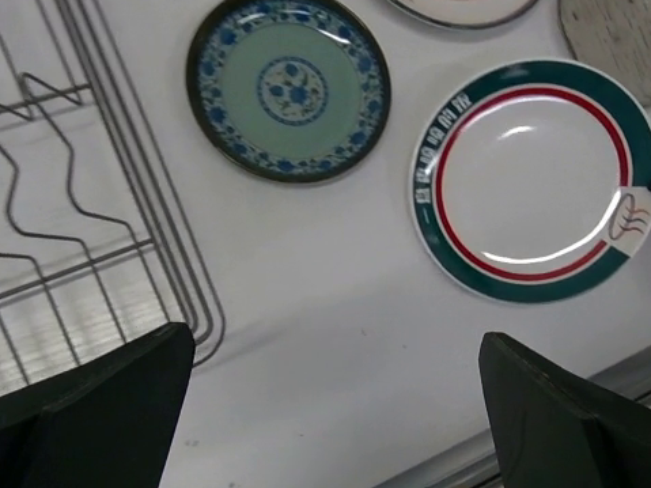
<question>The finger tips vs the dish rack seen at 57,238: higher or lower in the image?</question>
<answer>Lower</answer>
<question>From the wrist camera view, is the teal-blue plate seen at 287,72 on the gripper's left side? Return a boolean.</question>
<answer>True</answer>
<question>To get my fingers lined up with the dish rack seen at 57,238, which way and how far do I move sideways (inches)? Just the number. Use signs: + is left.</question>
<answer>7.6</answer>
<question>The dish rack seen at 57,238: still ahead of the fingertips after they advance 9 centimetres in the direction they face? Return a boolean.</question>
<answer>True</answer>
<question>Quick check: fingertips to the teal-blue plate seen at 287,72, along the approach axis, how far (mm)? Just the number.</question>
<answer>292</answer>
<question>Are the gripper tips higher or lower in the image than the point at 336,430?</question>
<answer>Higher</answer>
